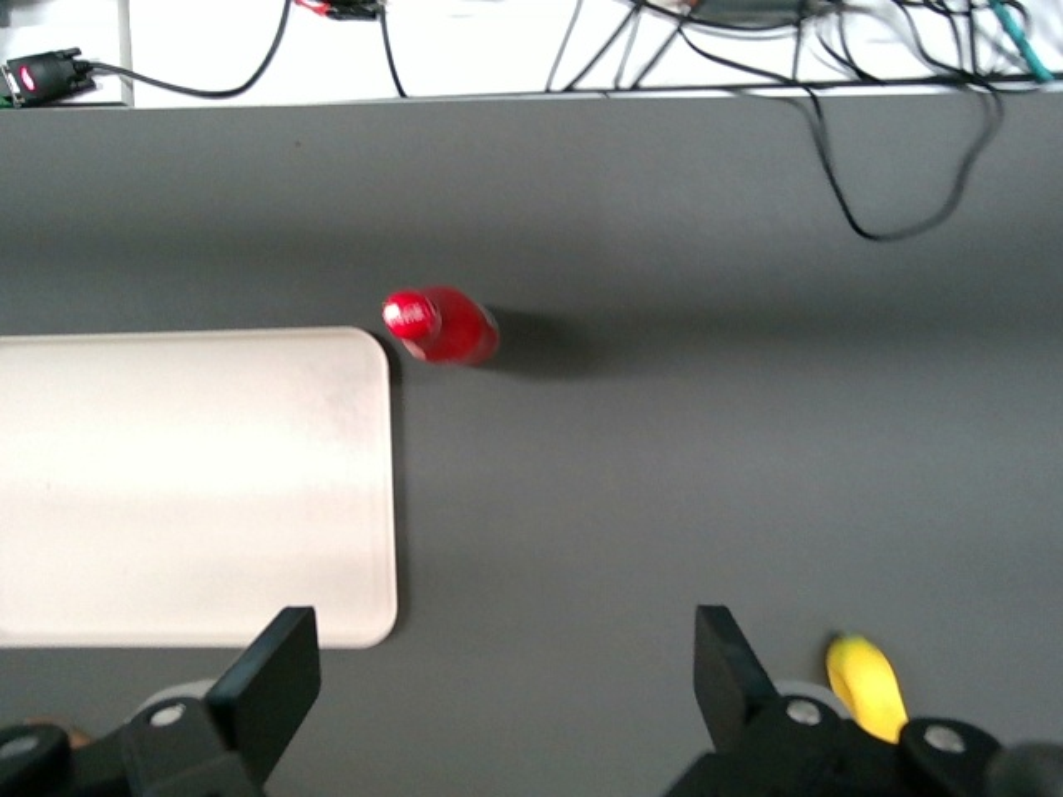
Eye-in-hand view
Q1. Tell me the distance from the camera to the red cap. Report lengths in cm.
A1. Approximately 35.8 cm.

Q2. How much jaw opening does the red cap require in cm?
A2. Approximately 3.2 cm.

